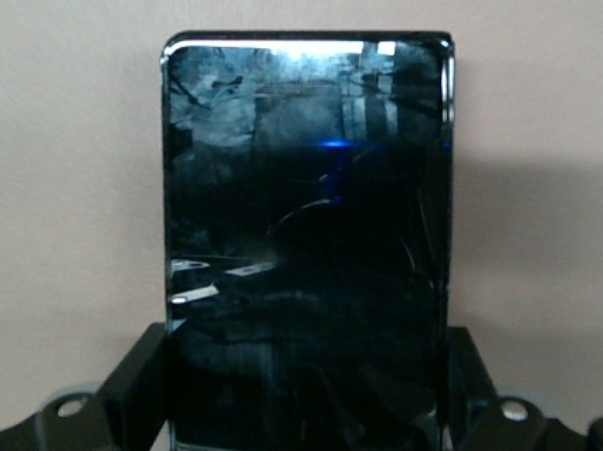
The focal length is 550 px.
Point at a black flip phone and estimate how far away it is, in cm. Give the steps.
Location: (310, 139)
Opposite edges: (167, 260), (449, 255)
Apparent size = √((449 − 167)² + (260 − 255)²) = 282 px
Actual size ≈ 6.8 cm
Distance from the camera = focal length × actual size / apparent size = 550 × 6.8 / 282 = 13.3 cm
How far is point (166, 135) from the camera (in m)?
0.13
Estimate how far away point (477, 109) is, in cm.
16.1
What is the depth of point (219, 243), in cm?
13.2
